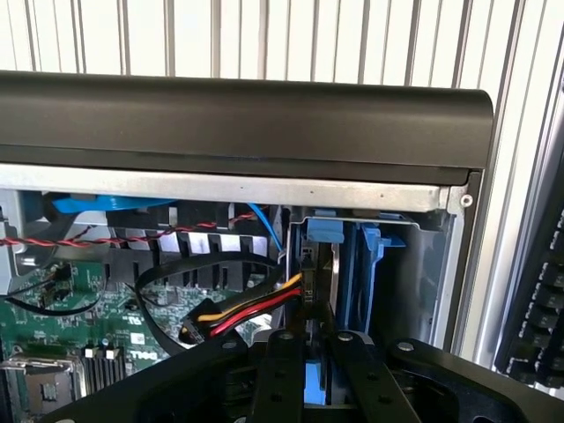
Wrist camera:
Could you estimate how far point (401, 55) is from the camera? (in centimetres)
28.8 cm.
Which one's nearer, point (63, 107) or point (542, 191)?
Point (63, 107).
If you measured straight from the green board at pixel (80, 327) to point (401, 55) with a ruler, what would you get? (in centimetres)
38.9 cm.
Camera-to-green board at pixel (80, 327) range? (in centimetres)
33.9 cm.
